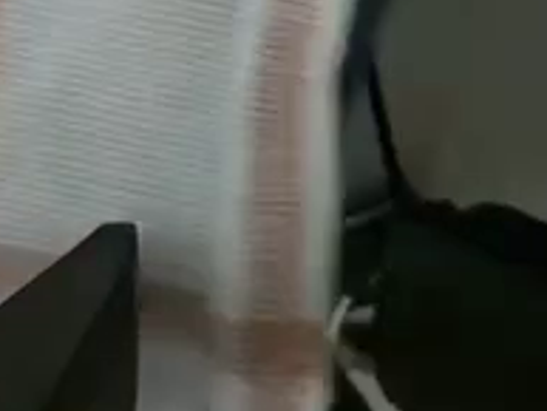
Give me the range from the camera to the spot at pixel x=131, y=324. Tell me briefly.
The spot at pixel x=131, y=324 appears at a camera distance of 92 millimetres.

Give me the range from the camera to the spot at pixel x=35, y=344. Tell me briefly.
The spot at pixel x=35, y=344 appears at a camera distance of 72 millimetres.

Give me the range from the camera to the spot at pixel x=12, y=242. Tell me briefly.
The spot at pixel x=12, y=242 appears at a camera distance of 119 millimetres.

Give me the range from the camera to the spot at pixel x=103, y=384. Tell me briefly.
The spot at pixel x=103, y=384 appears at a camera distance of 81 millimetres.

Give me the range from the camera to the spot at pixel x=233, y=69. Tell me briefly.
The spot at pixel x=233, y=69 appears at a camera distance of 120 millimetres.

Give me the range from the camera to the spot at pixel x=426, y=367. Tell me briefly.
The spot at pixel x=426, y=367 appears at a camera distance of 94 millimetres.

